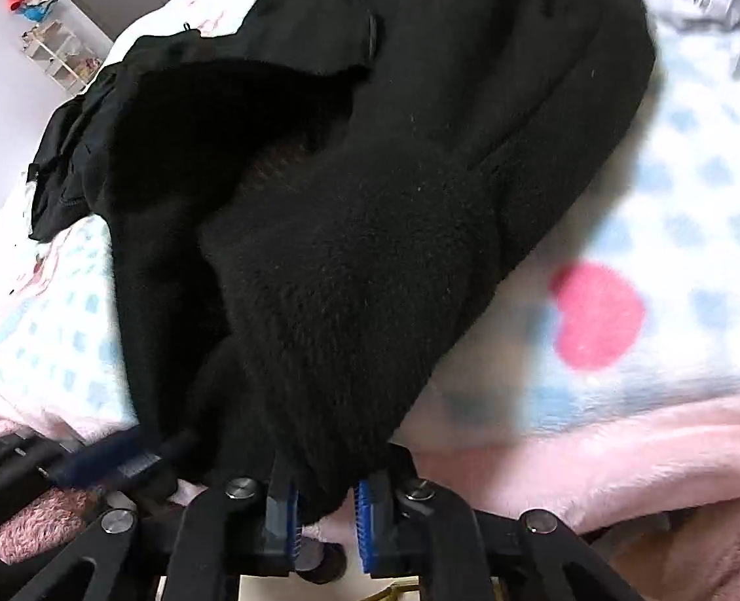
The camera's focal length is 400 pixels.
Estimate the distance between the camera and the spot at pixel (x=631, y=417).
=> 10.9 cm
Estimate the distance between the camera and the spot at pixel (x=126, y=334).
=> 14.1 cm
Estimate the distance between the camera and the spot at pixel (x=124, y=579).
=> 4.9 cm
Estimate the distance between the camera and the spot at pixel (x=487, y=46).
=> 16.9 cm
